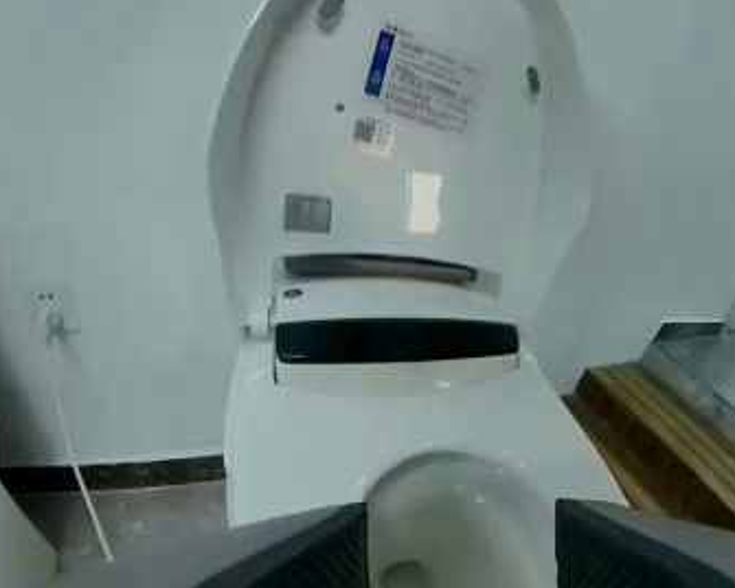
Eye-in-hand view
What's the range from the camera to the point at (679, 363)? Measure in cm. Around 84.8 cm.
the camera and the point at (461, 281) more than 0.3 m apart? Yep.
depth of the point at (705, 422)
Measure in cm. Around 66.9 cm.
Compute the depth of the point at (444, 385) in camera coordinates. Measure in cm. Around 36.3 cm.
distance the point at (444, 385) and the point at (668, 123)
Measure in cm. Around 80.1 cm.
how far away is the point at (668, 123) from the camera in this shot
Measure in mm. Around 539 mm.
